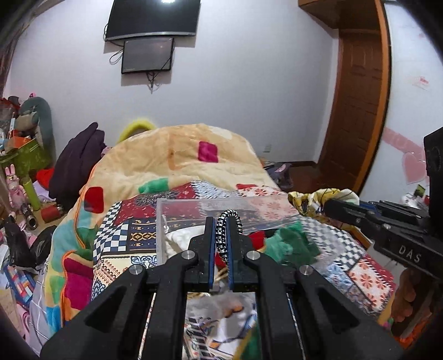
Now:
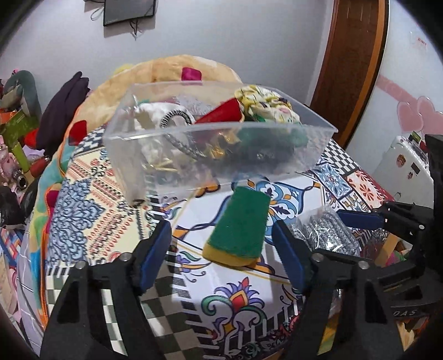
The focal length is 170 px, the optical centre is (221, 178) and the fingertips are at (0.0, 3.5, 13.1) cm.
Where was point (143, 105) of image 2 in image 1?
[173, 235]
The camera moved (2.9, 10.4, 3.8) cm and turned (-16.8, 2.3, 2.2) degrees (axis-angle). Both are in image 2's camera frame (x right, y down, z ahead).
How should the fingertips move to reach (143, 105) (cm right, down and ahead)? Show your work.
Match in image 1: (173, 235)
Lens distortion: too large to triangulate
Estimated depth ≈ 17.2 cm
Right of the camera ≈ -9.2 cm
Down from the camera ≈ -8.7 cm
Offset = (right, down, depth) − fingertips = (-9.2, -8.7, 17.2) − (0.0, 3.5, 13.1) = (-9.2, -12.2, 4.1) cm
If I closed now, would that point be between the fingertips? no
